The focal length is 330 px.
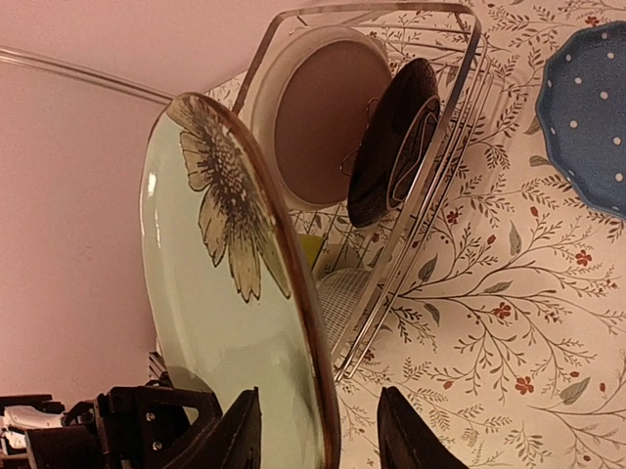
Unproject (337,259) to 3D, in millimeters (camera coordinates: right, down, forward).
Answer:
(30, 34, 418)

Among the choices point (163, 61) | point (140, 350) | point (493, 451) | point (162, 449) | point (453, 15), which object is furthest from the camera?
point (140, 350)

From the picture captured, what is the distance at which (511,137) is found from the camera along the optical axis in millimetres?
281

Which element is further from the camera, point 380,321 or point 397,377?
point 380,321

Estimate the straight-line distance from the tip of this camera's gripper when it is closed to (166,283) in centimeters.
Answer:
14.4

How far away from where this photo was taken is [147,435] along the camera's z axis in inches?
6.91

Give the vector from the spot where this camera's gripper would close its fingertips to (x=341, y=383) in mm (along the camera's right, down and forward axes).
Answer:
(33, 137, 295)

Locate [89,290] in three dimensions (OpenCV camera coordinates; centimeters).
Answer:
(-58.7, 15.2, 72.8)

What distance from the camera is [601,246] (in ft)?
0.70

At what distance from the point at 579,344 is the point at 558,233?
10.1cm

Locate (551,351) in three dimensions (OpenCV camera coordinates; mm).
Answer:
(210, 105, 232)

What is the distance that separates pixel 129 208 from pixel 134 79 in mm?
349

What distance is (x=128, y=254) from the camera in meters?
0.81

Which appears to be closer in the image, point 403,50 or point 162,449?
point 162,449

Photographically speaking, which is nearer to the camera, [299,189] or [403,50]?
[299,189]

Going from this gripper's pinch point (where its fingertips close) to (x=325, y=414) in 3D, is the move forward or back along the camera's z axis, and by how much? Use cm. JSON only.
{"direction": "back", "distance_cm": 2.4}

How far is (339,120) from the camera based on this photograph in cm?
28.5

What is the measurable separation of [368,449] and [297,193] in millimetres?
314

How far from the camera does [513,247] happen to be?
272mm

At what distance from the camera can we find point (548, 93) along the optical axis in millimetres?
238

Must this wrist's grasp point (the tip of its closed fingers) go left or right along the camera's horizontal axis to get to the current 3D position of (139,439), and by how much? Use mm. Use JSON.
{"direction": "left", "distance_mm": 124}

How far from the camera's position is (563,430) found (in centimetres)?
20.5

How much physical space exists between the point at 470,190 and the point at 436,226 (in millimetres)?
52

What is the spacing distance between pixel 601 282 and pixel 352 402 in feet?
1.00

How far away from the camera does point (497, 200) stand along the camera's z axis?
288 millimetres

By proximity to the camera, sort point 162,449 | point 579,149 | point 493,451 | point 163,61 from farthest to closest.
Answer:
point 163,61 → point 493,451 → point 579,149 → point 162,449

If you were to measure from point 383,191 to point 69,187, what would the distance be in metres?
0.80
